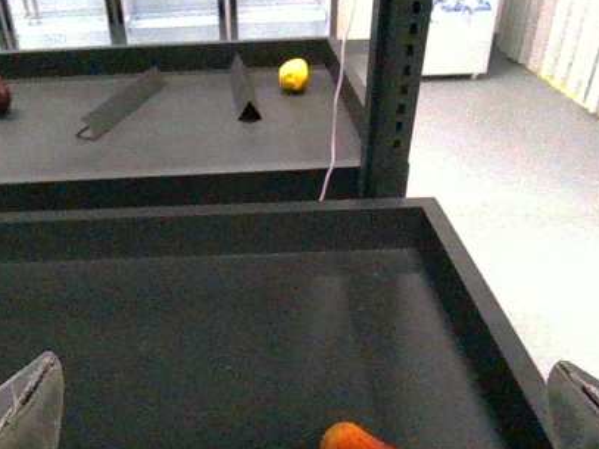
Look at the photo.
Prompt: depth of pixel (278, 100)
a) 196.4 cm
b) 136.0 cm
Response: b

Prompt: Compute the norm of the vector from pixel (278, 100) to pixel (196, 270).
a) 14.5 cm
b) 30.9 cm
c) 140.7 cm
d) 65.9 cm
Response: d

Prompt: How far apart, point to point, are pixel (592, 420) and pixel (471, 382)?
a) 38.8 cm
b) 90.0 cm
c) 59.1 cm
Response: c

Prompt: Tell me how far into the scene pixel (196, 270) sits, measured from the camera.
a) 80.8 cm
b) 155.6 cm
Response: a

Prompt: Looking at this photo, would you say pixel (592, 420) is nearer to the camera than pixel (471, 382)?
a) Yes
b) No
Response: a

Prompt: How far is pixel (471, 365) from where the picture was taken?
a) 66.2 cm
b) 127.0 cm
Response: a

Prompt: What distance separates pixel (300, 311) from the camera?
a) 37.8 cm
b) 74.1 cm
Response: b

